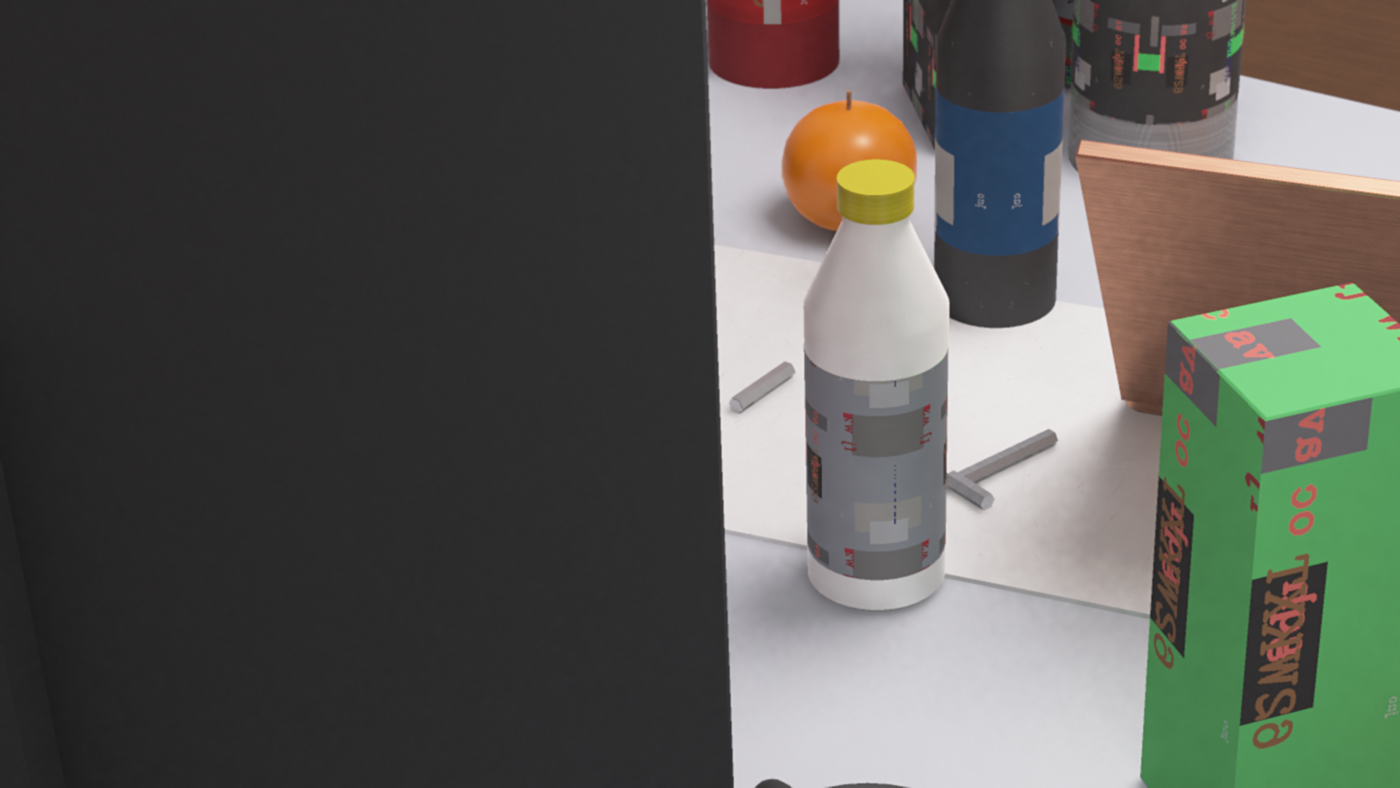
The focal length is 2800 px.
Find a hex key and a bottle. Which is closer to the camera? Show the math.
Hex key: at (996, 465), depth ~ 123.4 cm
Bottle: at (876, 400), depth ~ 110.1 cm
Compare the depths: 110.1 < 123.4
Closer to the camera: bottle
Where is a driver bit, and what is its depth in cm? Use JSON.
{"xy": [762, 387], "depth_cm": 129.5}
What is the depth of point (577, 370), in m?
0.820
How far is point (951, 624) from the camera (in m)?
1.148
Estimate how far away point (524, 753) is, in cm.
89.9
